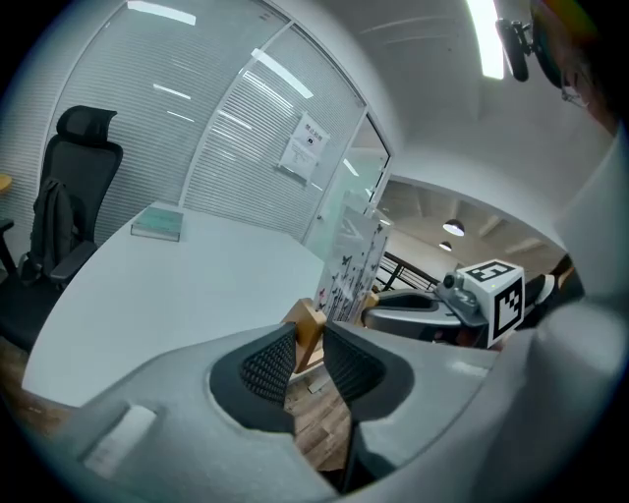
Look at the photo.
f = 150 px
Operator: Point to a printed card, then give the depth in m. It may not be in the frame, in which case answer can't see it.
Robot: (349, 265), 0.12 m
